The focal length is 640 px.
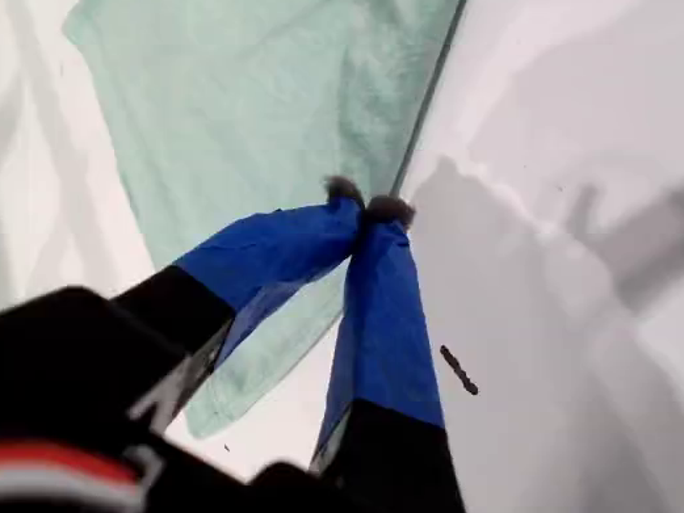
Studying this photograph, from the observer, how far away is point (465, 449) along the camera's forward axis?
0.747 feet

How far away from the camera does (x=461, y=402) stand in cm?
22.9

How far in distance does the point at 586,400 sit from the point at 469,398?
0.043 m

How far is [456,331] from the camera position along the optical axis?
9.08 inches

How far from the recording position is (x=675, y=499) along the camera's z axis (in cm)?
18.0

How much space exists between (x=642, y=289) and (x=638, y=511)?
6.5 centimetres

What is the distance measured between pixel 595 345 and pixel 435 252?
67 mm

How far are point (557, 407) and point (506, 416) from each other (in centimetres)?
1.9

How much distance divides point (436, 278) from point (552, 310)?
46mm

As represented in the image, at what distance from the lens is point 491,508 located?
0.221 metres

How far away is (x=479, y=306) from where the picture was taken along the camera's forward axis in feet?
0.734

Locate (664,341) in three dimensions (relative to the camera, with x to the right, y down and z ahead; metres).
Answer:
(0.092, 0.024, 0.181)

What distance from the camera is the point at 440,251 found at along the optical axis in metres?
0.236

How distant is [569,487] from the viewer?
202 millimetres

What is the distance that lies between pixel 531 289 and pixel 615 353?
33 millimetres

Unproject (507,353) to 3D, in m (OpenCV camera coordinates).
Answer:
(0.056, 0.033, 0.217)

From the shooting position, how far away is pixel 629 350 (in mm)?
188

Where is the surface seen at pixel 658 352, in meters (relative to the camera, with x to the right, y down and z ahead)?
(0.090, 0.027, 0.183)
